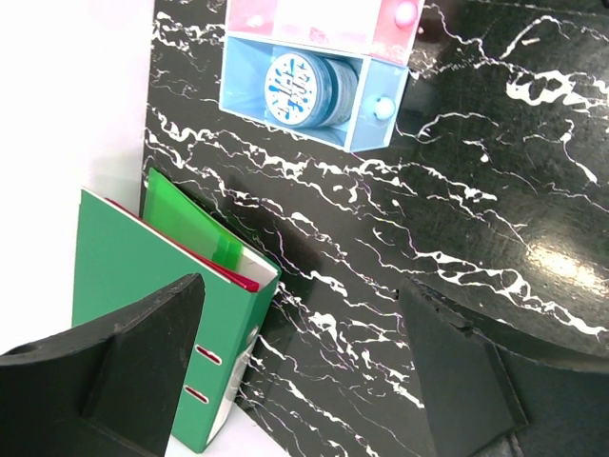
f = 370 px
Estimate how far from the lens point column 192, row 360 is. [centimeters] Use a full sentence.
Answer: From where the picture was taken, point column 192, row 360 is about 48.4 centimeters away.
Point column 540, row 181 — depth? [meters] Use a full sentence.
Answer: Seen from the camera, point column 540, row 181 lies at a depth of 0.291 meters.
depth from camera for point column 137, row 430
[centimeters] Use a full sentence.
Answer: The camera is separated from point column 137, row 430 by 9.2 centimeters.
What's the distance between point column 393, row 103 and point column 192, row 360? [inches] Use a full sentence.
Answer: The distance separating point column 393, row 103 and point column 192, row 360 is roughly 15.5 inches.
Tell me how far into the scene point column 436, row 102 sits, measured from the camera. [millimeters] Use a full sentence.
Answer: The distance from the camera to point column 436, row 102 is 328 millimeters.
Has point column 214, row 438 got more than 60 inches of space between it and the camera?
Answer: no
